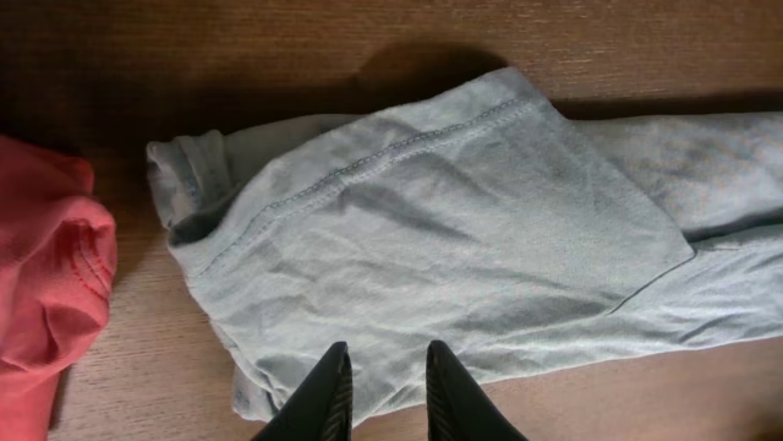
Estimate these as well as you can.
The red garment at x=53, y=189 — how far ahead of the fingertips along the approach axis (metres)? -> 0.032
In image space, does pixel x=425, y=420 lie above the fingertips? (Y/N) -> N
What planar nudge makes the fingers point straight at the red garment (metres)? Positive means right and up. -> [-0.095, +0.032]
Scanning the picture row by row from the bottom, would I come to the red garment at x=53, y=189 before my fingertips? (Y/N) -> N
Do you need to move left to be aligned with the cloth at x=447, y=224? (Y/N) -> N
